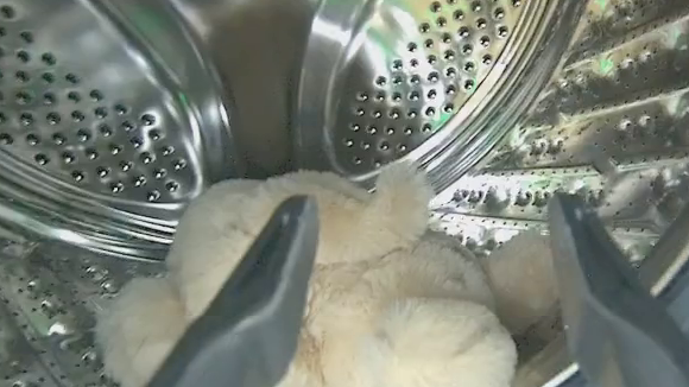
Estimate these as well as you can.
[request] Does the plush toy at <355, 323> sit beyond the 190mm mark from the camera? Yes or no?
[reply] Yes.
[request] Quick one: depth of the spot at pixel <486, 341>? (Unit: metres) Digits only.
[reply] 0.25
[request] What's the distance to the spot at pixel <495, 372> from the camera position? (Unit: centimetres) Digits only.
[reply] 25
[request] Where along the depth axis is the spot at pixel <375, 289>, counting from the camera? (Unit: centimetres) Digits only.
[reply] 29
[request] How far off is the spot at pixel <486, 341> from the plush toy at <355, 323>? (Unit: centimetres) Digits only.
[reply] 6
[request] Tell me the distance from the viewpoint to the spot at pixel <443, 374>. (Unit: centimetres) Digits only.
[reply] 25
